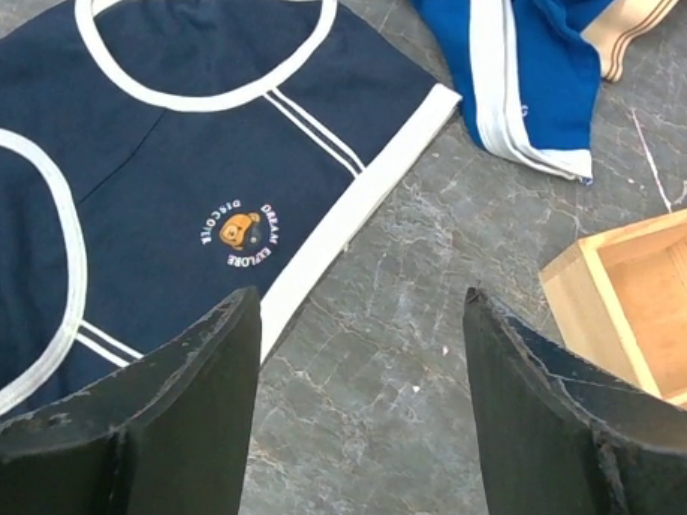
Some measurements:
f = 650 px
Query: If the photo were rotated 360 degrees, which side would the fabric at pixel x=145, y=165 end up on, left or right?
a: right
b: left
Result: b
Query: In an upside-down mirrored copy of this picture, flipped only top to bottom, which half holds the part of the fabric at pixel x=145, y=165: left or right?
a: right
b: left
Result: b
